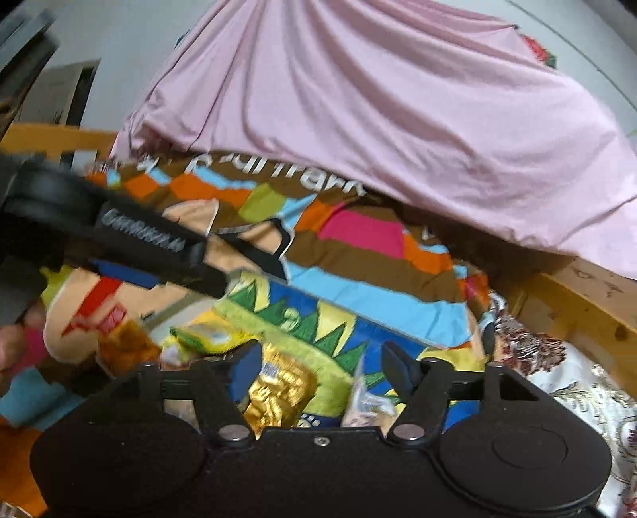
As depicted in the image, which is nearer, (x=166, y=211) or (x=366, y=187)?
(x=166, y=211)

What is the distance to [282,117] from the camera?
64.4cm

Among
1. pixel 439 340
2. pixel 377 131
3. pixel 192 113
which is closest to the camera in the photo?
pixel 439 340

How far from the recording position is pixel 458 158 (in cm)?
52.5

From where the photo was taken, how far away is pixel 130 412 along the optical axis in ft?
0.179

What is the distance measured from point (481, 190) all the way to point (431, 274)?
0.223 meters

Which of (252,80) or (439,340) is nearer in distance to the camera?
(439,340)

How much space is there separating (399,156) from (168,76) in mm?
681

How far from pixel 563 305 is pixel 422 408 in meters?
0.584

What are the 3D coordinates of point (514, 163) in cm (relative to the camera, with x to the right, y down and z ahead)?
(39.5, -22.7, 48.6)

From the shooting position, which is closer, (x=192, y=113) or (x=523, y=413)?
(x=523, y=413)

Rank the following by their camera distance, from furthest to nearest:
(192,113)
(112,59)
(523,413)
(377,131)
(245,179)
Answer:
(112,59)
(192,113)
(377,131)
(245,179)
(523,413)

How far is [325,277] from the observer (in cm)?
45.0

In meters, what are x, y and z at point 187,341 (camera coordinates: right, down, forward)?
(-0.123, 0.061, 0.248)

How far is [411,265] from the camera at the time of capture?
489 mm

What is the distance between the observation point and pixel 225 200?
1.510 feet

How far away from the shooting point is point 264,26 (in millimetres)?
668

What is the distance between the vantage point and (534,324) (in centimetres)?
52.8

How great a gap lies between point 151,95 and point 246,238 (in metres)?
0.608

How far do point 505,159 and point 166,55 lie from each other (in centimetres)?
121.3

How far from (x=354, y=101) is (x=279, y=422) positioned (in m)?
0.667

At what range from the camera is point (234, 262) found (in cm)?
42.0

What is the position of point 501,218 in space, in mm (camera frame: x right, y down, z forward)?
(369, -114, 526)
